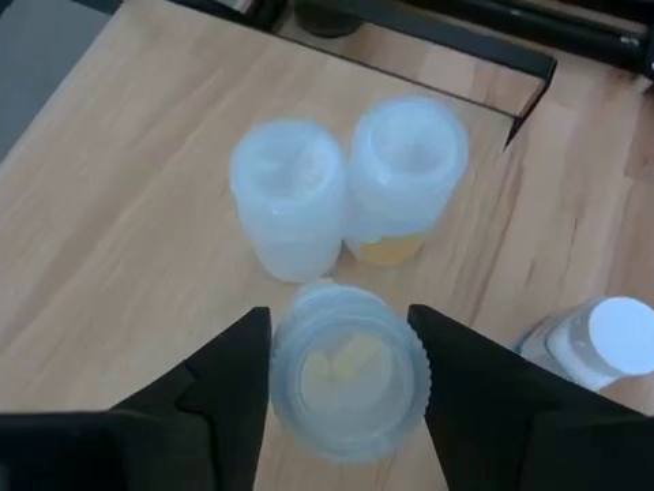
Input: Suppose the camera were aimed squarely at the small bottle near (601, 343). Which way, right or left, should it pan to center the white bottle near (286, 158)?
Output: left
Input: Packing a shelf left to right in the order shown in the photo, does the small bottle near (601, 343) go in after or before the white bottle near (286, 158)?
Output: after
